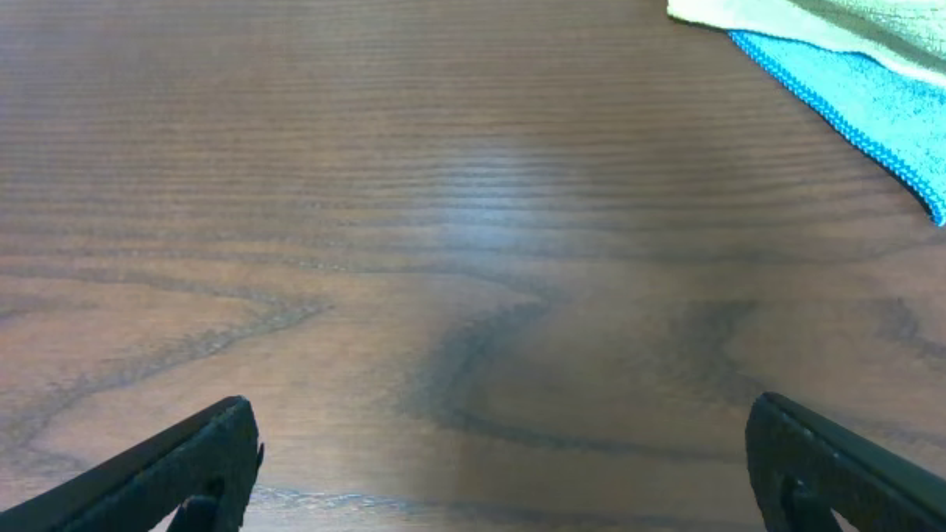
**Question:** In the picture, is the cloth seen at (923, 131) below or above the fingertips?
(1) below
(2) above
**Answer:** (2)

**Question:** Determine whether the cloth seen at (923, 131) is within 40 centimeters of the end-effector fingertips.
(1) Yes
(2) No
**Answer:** (1)

